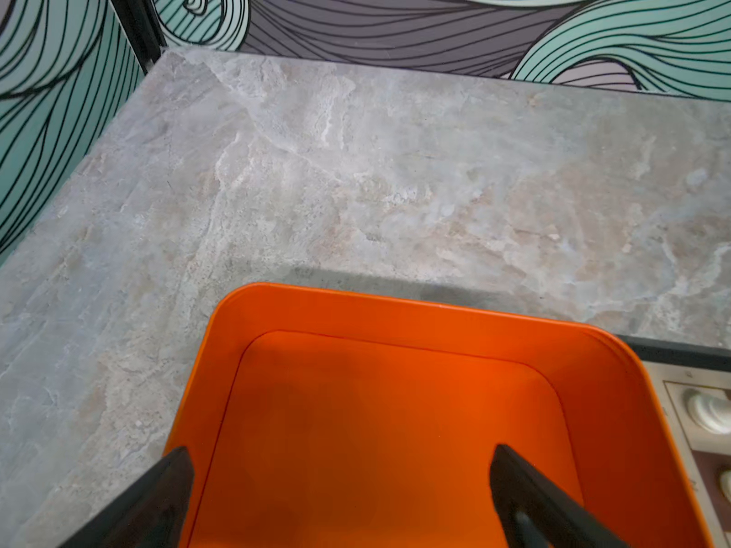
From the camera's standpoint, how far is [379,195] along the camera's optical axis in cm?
25.5

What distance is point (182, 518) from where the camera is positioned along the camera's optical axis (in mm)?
82

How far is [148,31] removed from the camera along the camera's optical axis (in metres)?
0.358

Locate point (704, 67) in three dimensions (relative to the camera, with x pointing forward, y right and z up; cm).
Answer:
(39.8, 38.9, 22.3)

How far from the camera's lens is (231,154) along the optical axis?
0.265 m

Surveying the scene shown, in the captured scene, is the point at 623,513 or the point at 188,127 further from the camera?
the point at 188,127

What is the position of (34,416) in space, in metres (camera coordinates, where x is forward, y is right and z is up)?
(0.147, -0.176, -0.070)

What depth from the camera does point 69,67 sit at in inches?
11.08

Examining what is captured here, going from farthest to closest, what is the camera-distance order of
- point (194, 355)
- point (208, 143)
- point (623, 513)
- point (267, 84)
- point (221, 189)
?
point (267, 84), point (208, 143), point (221, 189), point (194, 355), point (623, 513)

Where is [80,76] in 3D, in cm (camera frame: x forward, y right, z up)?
(29.4, -28.9, 18.6)

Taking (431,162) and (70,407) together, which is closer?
(70,407)

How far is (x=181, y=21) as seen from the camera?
36.1 centimetres

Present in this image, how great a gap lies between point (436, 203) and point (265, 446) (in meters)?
0.201

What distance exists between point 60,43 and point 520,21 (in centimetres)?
46.7

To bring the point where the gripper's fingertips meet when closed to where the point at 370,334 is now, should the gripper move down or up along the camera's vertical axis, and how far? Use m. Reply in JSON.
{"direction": "up", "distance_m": 0.021}

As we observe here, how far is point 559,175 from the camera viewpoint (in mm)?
289

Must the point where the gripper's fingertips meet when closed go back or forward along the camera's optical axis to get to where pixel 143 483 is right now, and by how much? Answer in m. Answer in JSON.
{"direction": "back", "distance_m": 0.023}

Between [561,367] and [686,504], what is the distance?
65 millimetres

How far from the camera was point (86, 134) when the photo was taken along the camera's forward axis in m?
0.305

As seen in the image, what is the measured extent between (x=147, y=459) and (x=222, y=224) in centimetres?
14.5

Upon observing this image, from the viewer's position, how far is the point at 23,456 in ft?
0.453

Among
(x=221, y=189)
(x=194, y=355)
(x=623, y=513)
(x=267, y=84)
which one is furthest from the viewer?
(x=267, y=84)

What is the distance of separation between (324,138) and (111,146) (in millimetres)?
186

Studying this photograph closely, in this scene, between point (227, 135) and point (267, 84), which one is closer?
point (227, 135)

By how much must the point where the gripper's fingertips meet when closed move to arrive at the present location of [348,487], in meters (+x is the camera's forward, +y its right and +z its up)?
(0.054, 0.000, -0.044)

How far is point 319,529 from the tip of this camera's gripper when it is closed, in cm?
7.3

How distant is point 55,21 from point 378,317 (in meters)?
0.390
